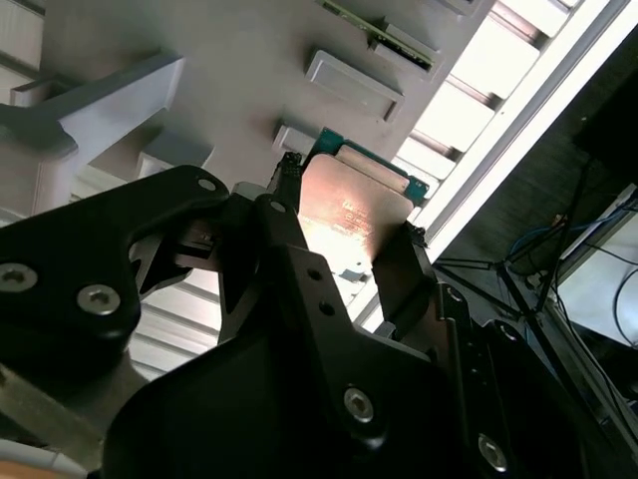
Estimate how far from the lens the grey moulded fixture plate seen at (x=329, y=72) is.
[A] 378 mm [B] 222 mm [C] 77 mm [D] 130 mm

[B]

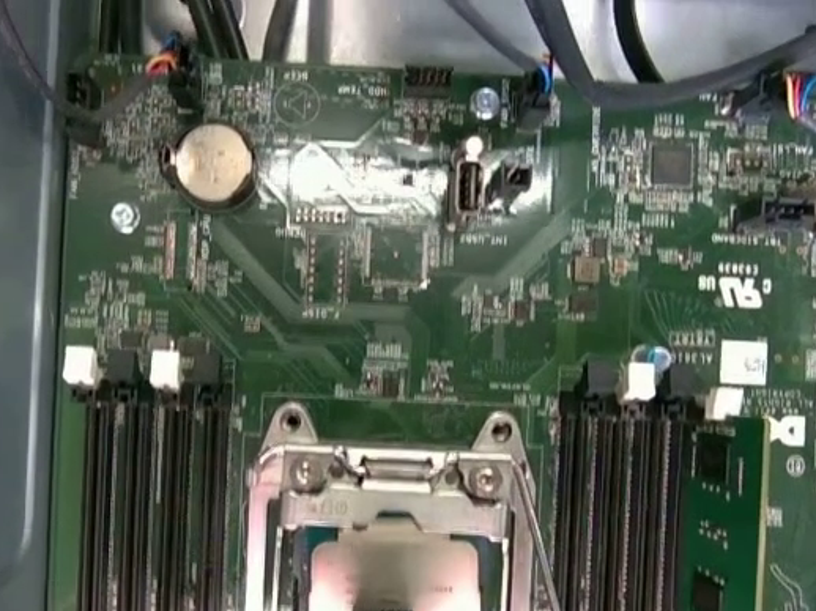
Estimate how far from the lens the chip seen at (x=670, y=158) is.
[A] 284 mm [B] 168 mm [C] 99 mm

[B]

